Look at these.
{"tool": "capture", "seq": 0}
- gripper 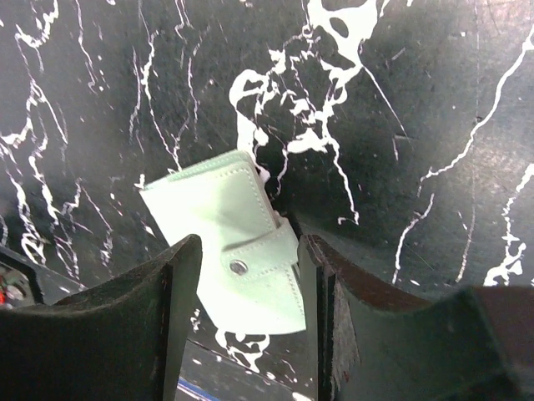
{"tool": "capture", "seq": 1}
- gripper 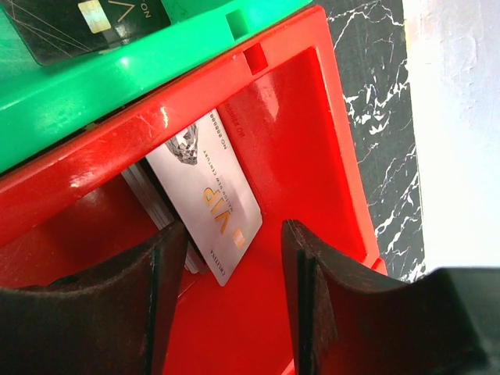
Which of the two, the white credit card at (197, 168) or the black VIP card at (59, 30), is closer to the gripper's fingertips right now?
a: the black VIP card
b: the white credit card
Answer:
b: the white credit card
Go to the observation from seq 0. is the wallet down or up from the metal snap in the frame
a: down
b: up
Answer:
b: up
